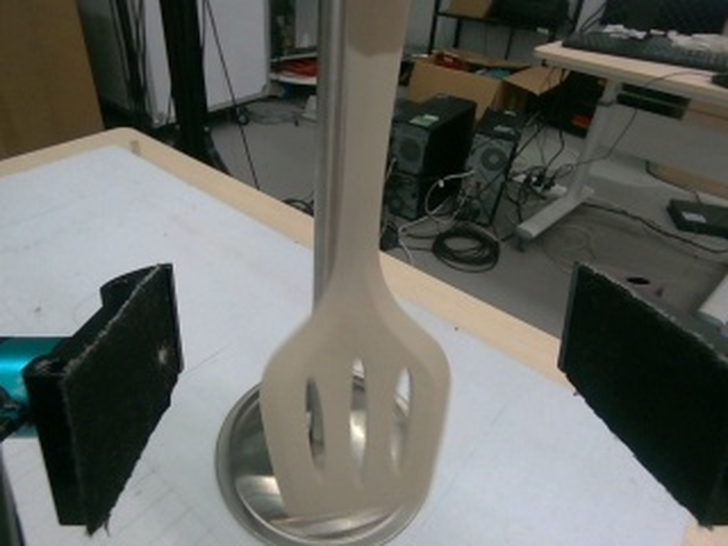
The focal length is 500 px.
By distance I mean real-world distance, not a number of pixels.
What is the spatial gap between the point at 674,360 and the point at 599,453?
333 mm

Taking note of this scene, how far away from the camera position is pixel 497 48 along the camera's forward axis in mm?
3069

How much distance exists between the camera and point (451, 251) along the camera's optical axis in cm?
171.7

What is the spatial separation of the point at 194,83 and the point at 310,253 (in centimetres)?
115.7

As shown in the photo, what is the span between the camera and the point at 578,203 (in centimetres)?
207.7

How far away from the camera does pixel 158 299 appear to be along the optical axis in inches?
3.49

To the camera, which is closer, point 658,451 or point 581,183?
point 658,451

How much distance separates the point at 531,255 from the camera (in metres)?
1.76

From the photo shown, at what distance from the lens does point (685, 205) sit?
2.03 m

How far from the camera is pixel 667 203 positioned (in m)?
2.14

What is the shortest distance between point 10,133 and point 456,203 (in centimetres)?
168.3

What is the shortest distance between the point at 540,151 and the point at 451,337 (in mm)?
2259

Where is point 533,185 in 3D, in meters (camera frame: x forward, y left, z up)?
(2.114, -0.694, 0.362)

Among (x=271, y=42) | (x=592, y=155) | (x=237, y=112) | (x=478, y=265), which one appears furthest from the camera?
(x=271, y=42)

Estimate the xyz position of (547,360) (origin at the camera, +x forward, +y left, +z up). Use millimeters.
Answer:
(455, -161, -78)

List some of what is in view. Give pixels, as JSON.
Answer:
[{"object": "spatula", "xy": [356, 385]}]

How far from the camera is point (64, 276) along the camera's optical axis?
467 millimetres

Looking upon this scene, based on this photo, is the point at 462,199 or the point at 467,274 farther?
the point at 462,199
